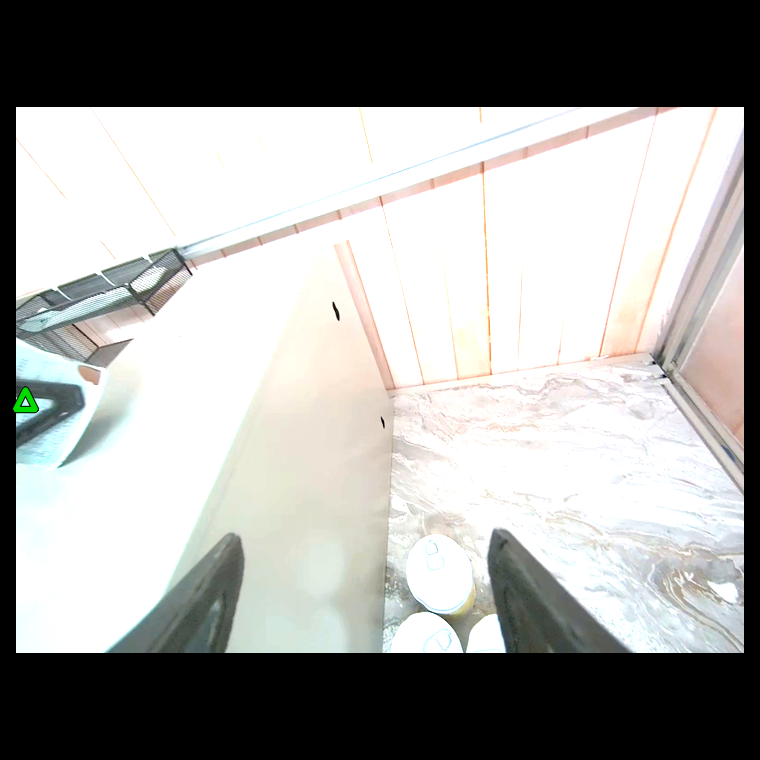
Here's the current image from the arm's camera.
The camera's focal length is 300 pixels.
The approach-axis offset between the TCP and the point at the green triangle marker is 11.1 centimeters.
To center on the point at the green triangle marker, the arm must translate left.
